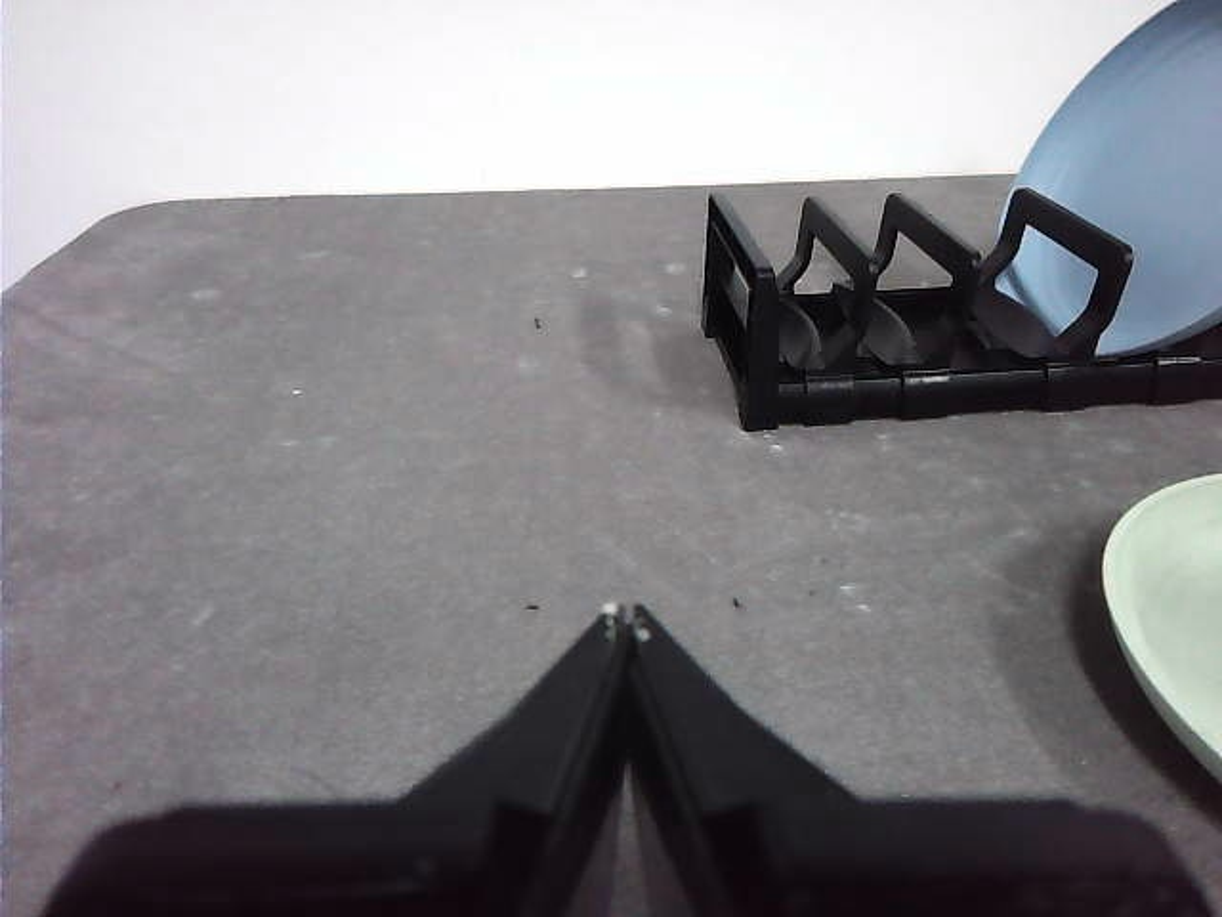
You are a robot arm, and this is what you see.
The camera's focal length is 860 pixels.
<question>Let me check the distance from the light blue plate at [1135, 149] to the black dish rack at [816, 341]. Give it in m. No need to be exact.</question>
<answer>approximately 0.21 m</answer>
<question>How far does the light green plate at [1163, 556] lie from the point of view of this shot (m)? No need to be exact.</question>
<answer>approximately 0.31 m</answer>
